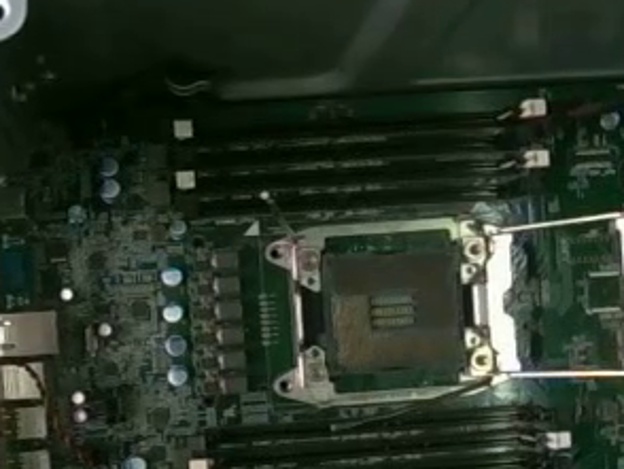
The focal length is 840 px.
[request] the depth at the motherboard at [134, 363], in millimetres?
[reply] I'd estimate 340 millimetres.
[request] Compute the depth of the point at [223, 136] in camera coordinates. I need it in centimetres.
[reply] Close to 35.0 centimetres.
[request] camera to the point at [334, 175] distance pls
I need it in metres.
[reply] Estimated at 0.360 metres.
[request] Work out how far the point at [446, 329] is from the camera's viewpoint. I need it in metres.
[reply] 0.360 metres or so.
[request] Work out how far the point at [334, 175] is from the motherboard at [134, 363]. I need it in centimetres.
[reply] Estimated: 11.5 centimetres.
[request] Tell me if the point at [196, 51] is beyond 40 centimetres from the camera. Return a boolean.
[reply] False
